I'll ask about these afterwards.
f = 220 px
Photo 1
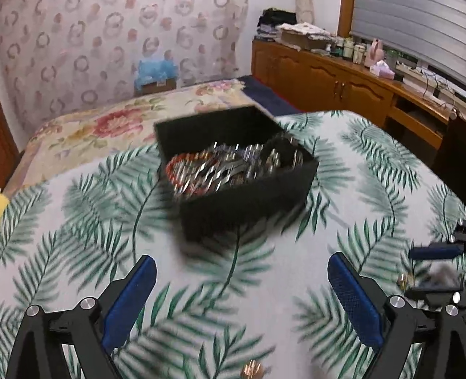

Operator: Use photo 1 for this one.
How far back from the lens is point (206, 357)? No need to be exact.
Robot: It's roughly 0.12 metres from the lens.
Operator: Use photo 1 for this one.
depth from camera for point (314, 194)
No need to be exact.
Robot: I'd say 0.24 metres.
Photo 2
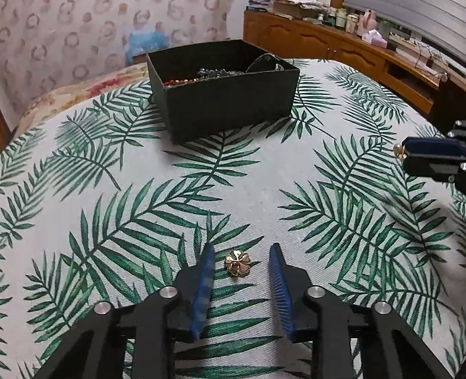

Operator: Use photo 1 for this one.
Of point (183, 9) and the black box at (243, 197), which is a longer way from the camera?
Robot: Point (183, 9) is more distant.
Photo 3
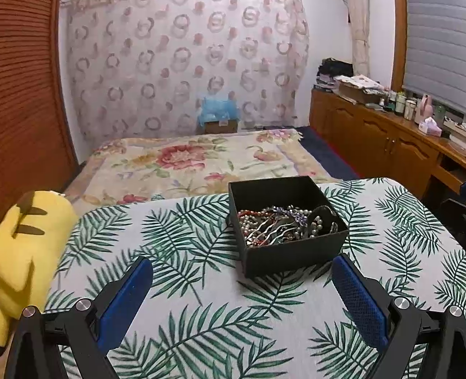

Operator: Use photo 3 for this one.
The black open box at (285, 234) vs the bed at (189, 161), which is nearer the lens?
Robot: Going with the black open box.
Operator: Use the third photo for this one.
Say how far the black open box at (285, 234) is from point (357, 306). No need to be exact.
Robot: Around 0.21 metres, point to point.
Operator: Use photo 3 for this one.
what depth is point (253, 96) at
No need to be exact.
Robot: 2.02 metres, roughly.
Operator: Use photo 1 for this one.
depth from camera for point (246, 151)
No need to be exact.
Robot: 0.23 metres, roughly.
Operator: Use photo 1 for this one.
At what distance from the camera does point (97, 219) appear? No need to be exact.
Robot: That's 0.20 metres.
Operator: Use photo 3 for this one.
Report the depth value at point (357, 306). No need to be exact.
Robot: Somewhere near 0.07 metres.
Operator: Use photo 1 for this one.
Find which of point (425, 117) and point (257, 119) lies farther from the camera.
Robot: Point (425, 117).
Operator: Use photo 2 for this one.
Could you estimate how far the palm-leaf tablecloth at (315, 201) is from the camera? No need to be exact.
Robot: It's 0.16 metres away.
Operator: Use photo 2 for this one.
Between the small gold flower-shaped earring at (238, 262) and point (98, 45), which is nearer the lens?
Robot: the small gold flower-shaped earring at (238, 262)
